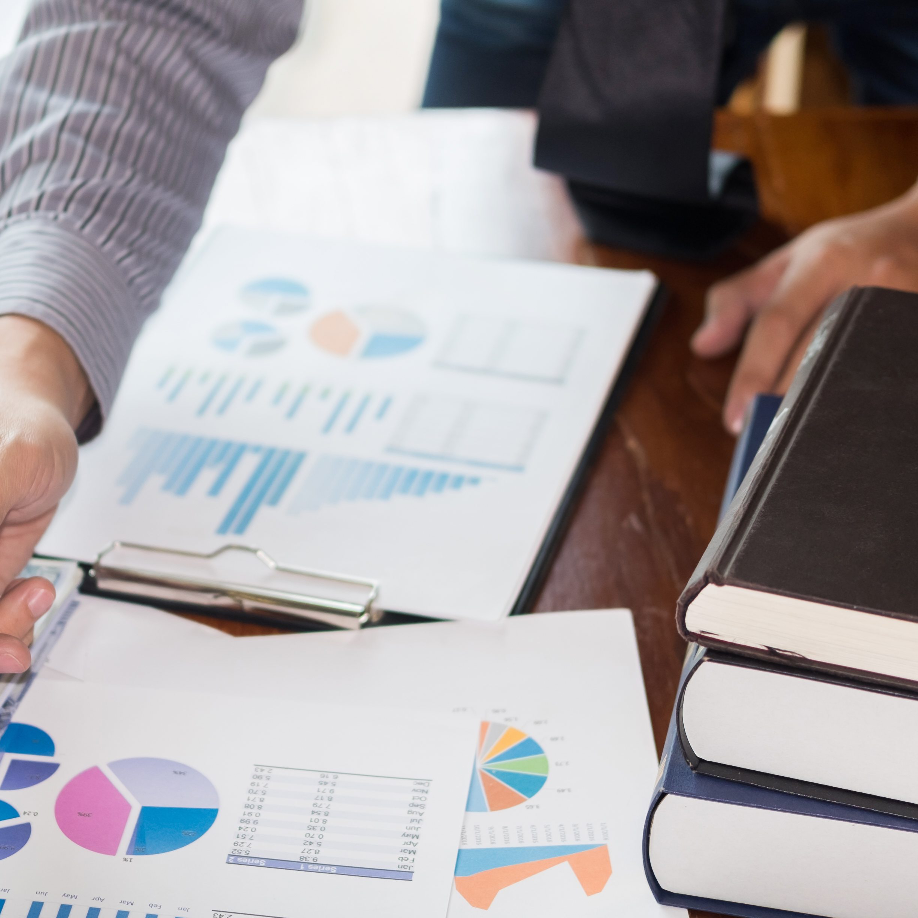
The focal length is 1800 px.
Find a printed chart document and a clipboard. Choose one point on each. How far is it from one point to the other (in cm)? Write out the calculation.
Printed chart document: at (360, 412), depth ≈ 74.6 cm
Clipboard: at (323, 588), depth ≈ 65.5 cm
Gap across the image ≈ 6.9 cm
Depth gap = 74.6 − 65.5 = 9.1 cm
Distance = √(gap across the image² + depth gap²) = √(6.9² + 9.1²) = 11.4 cm
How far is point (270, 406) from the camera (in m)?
0.751
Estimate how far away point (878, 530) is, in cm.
51.7
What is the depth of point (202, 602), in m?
0.651
